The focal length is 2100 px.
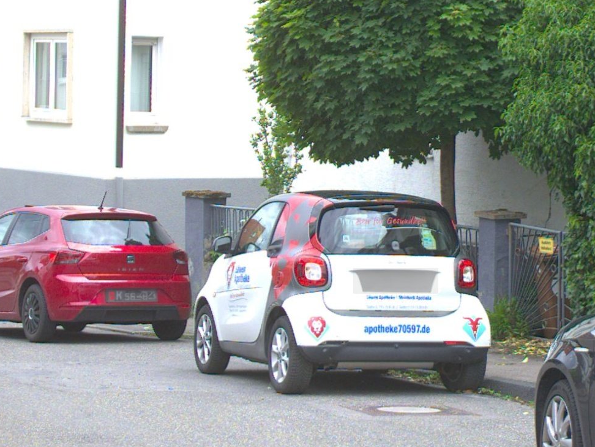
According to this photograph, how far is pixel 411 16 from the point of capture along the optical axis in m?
21.0

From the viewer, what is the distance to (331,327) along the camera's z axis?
51.0ft

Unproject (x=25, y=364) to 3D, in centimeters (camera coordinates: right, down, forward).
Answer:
(-238, 122, 1838)

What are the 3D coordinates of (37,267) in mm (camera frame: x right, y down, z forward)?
(-2732, 462, 22106)

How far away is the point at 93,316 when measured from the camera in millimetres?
21589

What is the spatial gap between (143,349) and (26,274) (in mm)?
2528

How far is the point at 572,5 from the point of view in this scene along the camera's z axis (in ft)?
60.2

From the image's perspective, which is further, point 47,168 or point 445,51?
point 47,168

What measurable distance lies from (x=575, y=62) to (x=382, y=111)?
3.43 meters

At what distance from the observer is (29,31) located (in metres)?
33.5

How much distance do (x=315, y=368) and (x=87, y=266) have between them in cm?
639

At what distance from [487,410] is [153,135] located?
16.7m

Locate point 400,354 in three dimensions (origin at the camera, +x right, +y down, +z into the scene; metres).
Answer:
(0.77, 0.97, 15.73)

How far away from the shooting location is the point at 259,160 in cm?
3238

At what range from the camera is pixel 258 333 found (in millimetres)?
16682

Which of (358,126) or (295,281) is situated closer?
(295,281)

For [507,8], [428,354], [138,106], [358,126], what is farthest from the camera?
[138,106]

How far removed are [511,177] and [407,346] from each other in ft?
29.0

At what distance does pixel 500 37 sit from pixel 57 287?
5251 mm

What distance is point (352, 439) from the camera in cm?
1270

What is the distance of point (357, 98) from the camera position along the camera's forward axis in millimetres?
21517

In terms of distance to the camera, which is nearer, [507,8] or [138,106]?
[507,8]

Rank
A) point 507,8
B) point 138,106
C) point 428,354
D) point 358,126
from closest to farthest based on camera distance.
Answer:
point 428,354, point 507,8, point 358,126, point 138,106
